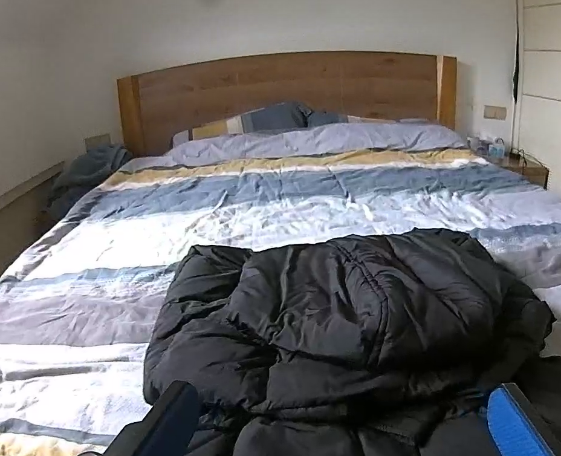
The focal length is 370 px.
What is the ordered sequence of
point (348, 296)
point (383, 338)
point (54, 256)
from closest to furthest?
1. point (383, 338)
2. point (348, 296)
3. point (54, 256)

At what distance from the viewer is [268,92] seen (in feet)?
6.149

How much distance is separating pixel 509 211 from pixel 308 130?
101.0cm

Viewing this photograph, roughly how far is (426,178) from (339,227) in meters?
0.508

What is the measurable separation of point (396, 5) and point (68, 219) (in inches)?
74.17

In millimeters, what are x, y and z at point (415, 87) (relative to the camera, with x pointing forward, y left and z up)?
(1870, -708, 802)

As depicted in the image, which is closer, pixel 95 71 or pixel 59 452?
pixel 59 452

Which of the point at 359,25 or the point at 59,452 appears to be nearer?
the point at 59,452

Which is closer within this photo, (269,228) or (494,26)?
(269,228)

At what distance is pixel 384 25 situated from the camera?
70.28 inches

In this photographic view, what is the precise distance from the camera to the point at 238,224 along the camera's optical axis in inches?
35.52

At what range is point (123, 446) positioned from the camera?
75 mm

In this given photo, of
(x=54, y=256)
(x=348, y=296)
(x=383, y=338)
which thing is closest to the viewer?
(x=383, y=338)

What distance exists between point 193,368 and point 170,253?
1.553ft

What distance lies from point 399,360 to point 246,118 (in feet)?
5.660

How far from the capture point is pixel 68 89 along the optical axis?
5.952 feet

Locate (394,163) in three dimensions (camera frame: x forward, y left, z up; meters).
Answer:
(1.390, -0.434, 0.258)

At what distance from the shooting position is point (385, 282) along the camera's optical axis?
323 millimetres

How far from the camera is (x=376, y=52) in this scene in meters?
1.811

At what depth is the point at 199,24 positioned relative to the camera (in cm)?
176.3

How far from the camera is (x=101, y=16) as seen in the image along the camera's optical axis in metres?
1.686

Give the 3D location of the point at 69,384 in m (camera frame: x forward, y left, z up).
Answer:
(0.425, 0.303, -0.199)

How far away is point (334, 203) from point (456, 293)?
669 millimetres
